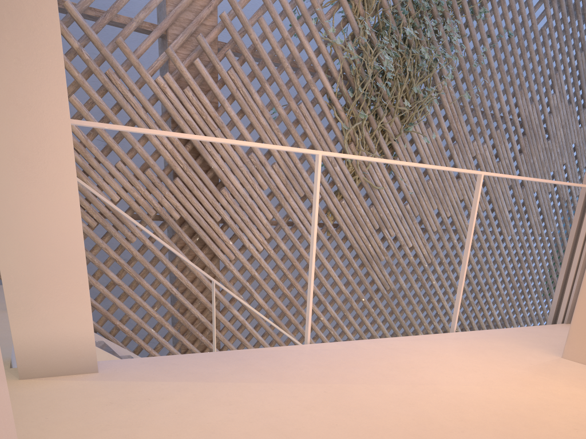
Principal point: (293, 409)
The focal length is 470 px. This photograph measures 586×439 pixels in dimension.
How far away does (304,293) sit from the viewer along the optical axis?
289 cm

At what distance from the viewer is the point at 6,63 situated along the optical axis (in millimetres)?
771

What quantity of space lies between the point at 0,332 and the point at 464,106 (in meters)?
3.20

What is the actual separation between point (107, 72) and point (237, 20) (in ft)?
6.96

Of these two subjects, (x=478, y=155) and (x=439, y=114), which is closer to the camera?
(x=439, y=114)

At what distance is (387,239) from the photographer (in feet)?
10.2

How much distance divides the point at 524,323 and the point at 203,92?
3.50m

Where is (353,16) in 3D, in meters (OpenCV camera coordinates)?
(0.32, -2.07, 2.48)

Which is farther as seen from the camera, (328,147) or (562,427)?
(328,147)

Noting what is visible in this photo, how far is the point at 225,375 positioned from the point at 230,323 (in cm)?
178

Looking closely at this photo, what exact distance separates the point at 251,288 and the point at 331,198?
28.8 inches

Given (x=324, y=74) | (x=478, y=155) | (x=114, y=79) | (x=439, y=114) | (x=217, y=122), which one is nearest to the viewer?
(x=114, y=79)

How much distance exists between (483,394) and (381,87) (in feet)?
7.71

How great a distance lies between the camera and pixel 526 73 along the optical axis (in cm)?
332

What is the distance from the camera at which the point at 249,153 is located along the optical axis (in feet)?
8.01

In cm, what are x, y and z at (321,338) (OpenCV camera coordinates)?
(19, -46, 310)

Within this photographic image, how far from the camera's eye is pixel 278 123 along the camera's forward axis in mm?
2507

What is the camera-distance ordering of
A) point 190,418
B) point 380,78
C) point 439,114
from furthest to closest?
point 439,114, point 380,78, point 190,418

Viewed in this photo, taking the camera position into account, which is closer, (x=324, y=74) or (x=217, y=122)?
(x=217, y=122)

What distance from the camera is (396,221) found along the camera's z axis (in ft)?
10.2

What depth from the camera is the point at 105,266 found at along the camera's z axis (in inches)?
87.5

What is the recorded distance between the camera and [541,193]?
3.86 meters

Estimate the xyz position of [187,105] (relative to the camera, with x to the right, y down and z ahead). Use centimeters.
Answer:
(-49, -141, 218)
